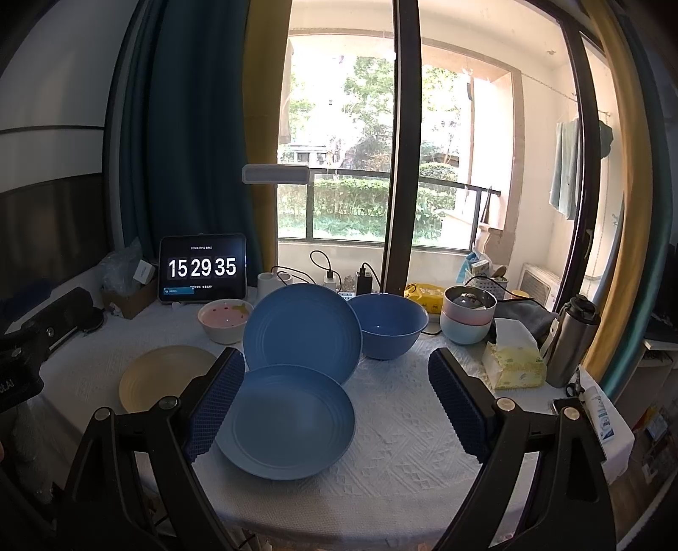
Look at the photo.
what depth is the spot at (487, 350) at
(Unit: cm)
Approximately 42.6 cm.
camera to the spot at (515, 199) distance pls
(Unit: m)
Approximately 1.869 m.
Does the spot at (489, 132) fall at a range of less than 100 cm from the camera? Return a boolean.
False
